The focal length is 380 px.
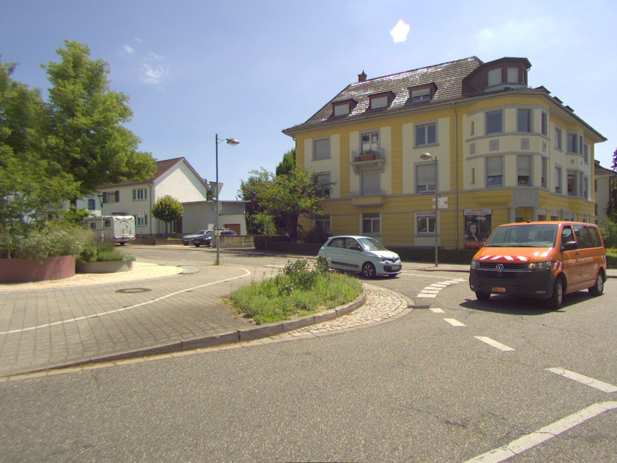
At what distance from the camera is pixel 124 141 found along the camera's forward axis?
2614 cm

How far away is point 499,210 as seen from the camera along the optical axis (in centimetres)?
2604

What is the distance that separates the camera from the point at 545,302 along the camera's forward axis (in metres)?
8.50

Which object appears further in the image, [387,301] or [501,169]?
[501,169]

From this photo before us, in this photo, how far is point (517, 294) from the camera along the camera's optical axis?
972cm

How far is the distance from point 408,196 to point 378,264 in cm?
1668

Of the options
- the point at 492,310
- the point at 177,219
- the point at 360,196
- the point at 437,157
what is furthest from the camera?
the point at 177,219

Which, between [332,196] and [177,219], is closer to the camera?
[332,196]

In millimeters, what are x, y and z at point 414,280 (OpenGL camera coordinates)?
(3608, -1603, -12780)

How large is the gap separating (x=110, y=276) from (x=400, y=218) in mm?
22816

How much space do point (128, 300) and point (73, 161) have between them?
22.3 meters

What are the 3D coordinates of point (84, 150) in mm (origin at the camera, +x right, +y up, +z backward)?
(-13828, 4808, -23976)

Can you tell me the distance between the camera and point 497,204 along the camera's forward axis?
26074 mm

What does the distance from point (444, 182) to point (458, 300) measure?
819 inches

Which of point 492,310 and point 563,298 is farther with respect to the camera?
point 563,298

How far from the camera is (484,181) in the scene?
26.2 metres

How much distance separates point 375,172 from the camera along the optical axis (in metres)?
31.1

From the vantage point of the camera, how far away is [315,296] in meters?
7.77

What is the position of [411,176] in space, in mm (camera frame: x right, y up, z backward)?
(8051, 4112, -29326)

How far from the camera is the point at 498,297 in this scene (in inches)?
367

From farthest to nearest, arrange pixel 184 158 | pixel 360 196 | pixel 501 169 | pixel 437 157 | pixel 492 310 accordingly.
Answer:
pixel 184 158
pixel 360 196
pixel 437 157
pixel 501 169
pixel 492 310

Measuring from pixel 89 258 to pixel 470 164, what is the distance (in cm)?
2413

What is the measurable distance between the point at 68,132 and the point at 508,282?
25653 mm
